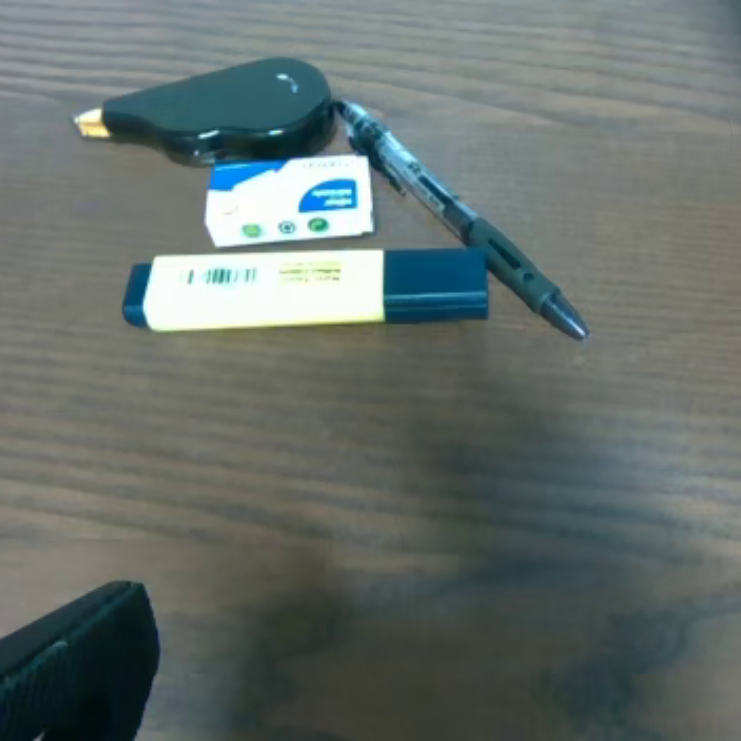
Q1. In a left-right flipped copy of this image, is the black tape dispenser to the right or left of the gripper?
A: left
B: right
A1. B

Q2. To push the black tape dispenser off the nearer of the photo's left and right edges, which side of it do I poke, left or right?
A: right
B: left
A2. A

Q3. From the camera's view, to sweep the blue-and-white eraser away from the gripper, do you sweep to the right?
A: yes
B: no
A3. B

